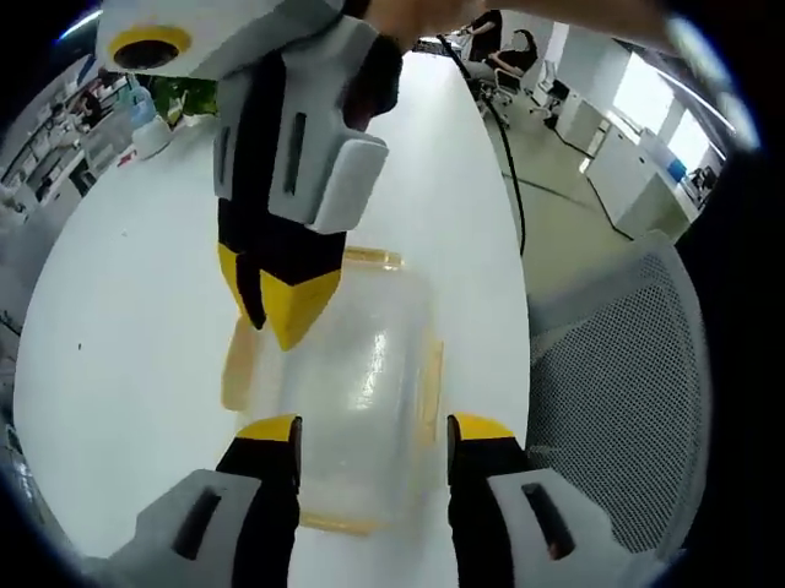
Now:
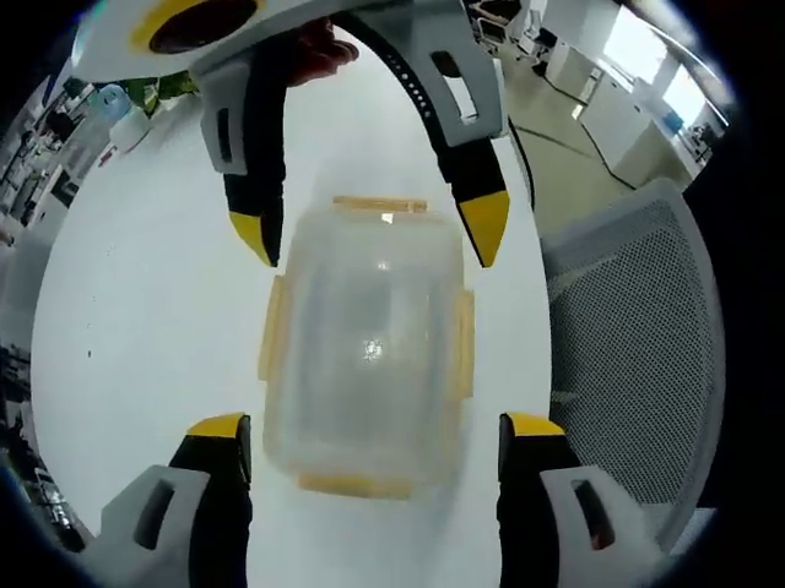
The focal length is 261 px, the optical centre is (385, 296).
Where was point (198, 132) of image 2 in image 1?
[210, 152]
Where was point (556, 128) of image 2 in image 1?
[561, 181]
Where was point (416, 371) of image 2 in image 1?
[386, 418]
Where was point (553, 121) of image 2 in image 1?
[559, 175]
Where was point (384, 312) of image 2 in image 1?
[361, 358]
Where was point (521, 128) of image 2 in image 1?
[524, 180]
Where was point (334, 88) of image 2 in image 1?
hidden
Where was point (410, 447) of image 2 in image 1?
[373, 490]
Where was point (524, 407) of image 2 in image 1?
hidden
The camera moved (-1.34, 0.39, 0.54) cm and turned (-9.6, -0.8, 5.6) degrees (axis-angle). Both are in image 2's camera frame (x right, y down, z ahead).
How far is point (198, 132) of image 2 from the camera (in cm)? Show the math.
Same point in image 1: (210, 152)
Lens distortion: too large to triangulate
Estimated depth ≈ 30.9 cm
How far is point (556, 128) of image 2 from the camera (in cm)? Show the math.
Same point in image 1: (561, 181)
Lens distortion: too large to triangulate
Estimated depth ≈ 154.1 cm
